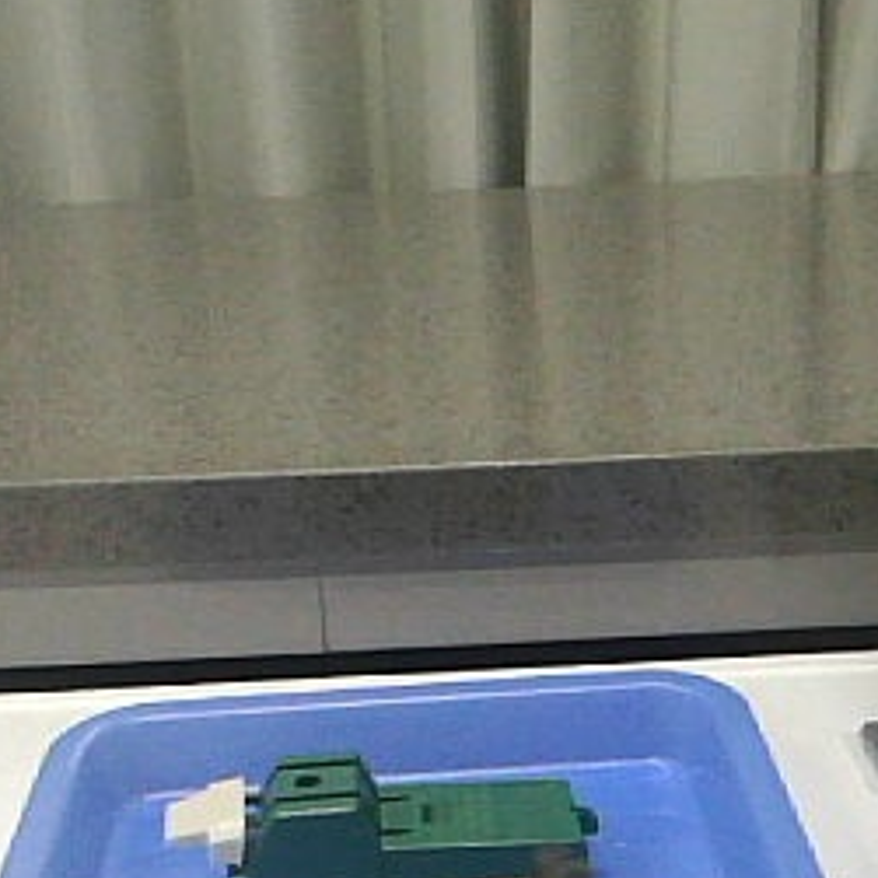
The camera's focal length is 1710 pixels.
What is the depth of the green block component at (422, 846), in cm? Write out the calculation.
Real span ≈ 10.9 cm
Edge pixels: (243, 846), (582, 846)
Span in pixels = 582 − 243 = 339 px
Depth = focal length × real span ÷ span in pixels = 1710 × 10.9 ÷ 339 = 55.0 cm
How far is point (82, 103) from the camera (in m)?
1.146
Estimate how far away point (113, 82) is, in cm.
115.8
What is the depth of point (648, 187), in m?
1.196
